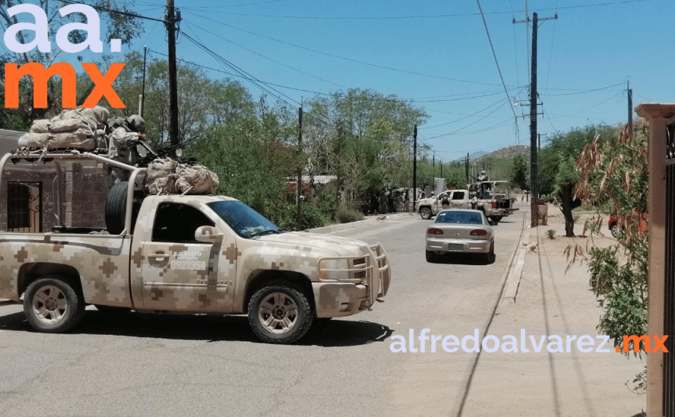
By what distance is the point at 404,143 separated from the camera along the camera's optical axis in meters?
71.0

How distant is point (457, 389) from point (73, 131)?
5877mm

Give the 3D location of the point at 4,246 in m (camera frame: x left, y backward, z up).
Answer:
(4.12, -9.49, -0.48)

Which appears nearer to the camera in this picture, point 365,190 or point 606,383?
point 606,383

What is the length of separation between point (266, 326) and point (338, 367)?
1.31m

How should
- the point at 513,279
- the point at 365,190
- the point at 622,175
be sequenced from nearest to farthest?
1. the point at 622,175
2. the point at 513,279
3. the point at 365,190

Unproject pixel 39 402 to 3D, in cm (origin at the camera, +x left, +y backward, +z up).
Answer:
(249, -642, -162)

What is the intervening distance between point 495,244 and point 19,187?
1582 centimetres

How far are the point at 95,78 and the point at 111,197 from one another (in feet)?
109

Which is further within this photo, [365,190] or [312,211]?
[365,190]

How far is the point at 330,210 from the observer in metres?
42.2

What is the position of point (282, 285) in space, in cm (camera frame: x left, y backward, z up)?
(63, -871, -88)

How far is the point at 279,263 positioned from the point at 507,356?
2761 mm

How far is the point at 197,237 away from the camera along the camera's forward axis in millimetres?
8594

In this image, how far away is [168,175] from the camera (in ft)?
30.9

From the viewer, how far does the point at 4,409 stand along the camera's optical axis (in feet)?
20.4

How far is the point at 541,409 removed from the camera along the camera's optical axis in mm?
6380

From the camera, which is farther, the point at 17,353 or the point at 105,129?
the point at 105,129

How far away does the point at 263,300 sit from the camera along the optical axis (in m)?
8.74

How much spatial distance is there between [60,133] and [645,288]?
289 inches

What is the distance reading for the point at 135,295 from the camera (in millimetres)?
8967

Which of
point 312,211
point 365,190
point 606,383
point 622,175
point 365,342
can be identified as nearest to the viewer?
point 622,175

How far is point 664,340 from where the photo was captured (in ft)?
15.9
